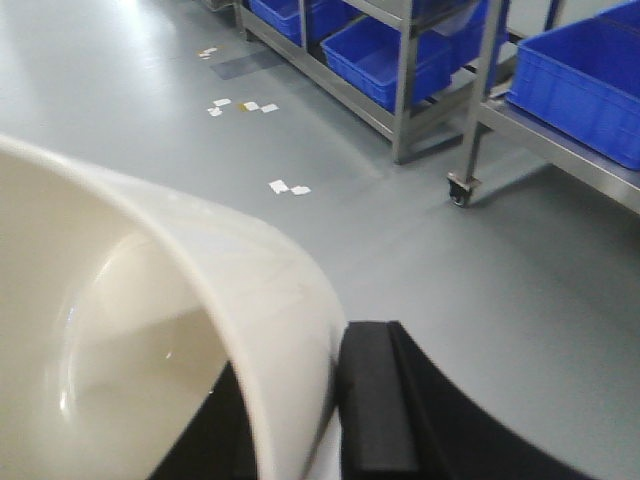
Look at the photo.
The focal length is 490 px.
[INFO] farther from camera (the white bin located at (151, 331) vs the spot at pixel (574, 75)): the spot at pixel (574, 75)
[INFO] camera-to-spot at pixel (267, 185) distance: 1691 millimeters
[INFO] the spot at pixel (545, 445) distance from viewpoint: 1060 millimeters
